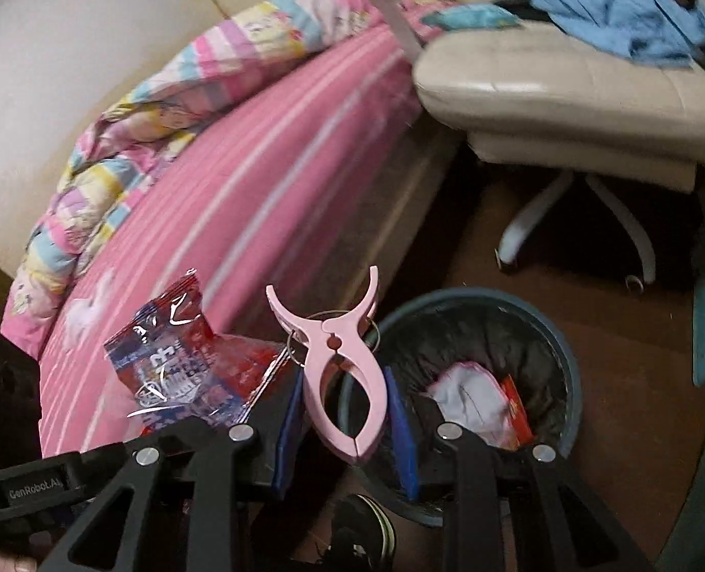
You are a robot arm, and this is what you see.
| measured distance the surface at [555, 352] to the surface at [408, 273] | 0.522 metres |
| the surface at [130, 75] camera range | 1.300 metres |
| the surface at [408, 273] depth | 0.790 metres |
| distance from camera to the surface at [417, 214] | 0.615 metres |
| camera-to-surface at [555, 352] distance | 0.285 metres |
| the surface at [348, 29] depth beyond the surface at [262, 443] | 0.587 metres |
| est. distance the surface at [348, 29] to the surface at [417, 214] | 0.593 metres |
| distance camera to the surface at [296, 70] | 0.659 metres |
